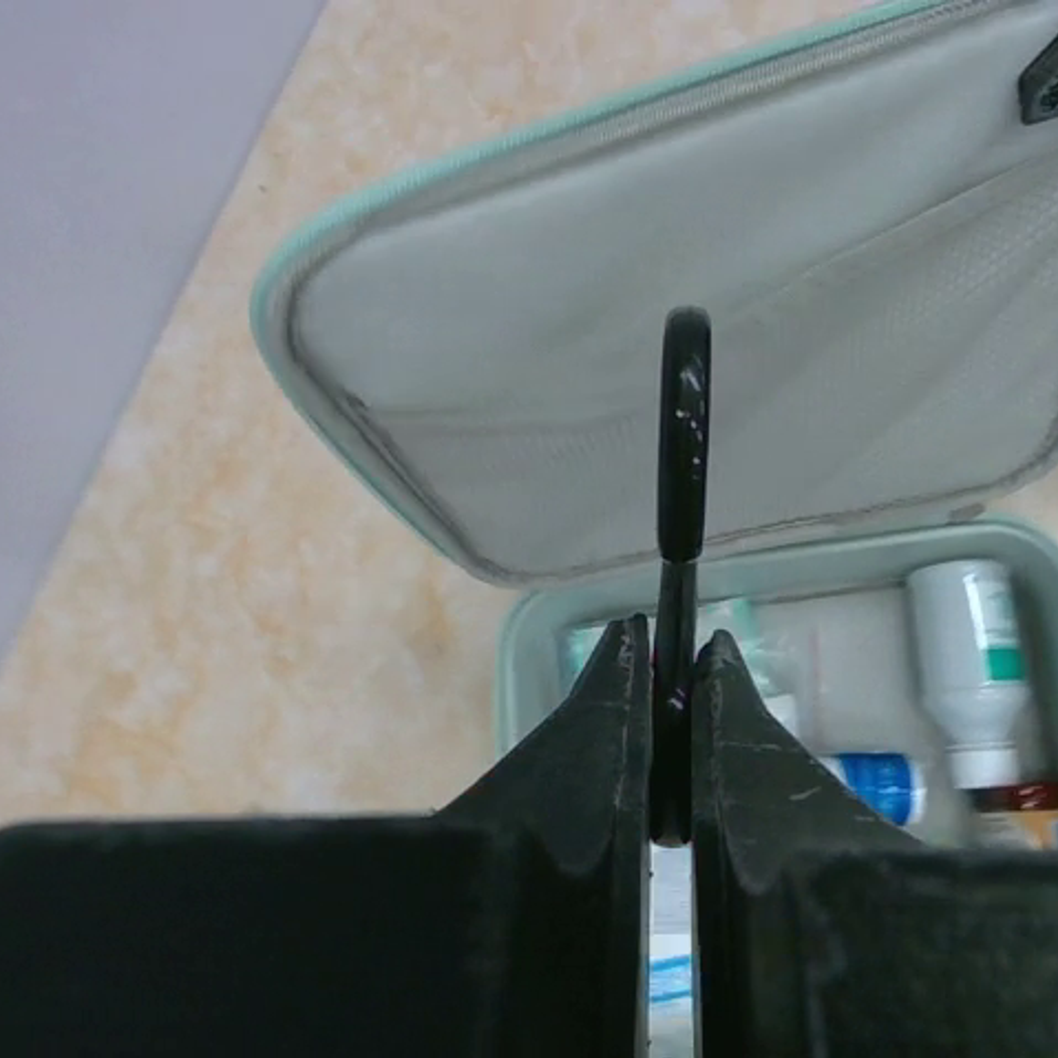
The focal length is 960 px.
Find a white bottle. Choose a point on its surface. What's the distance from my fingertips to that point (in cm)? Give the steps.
Where the fingertips would meet: pixel (669, 654), depth ≈ 14.9 cm
White bottle: pixel (975, 690), depth ≈ 41.6 cm
Forward = object depth − fingertip depth = 41.6 − 14.9 = 26.7 cm
Right of the fingertips ≈ 13.3 cm
Down from the fingertips ≈ 5.1 cm
Total distance = √(forward² + right² + down²) = √(26.7² + 13.3² + 5.1²) = 30.3 cm
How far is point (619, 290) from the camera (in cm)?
27.0
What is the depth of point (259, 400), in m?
0.582
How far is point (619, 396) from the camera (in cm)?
31.1
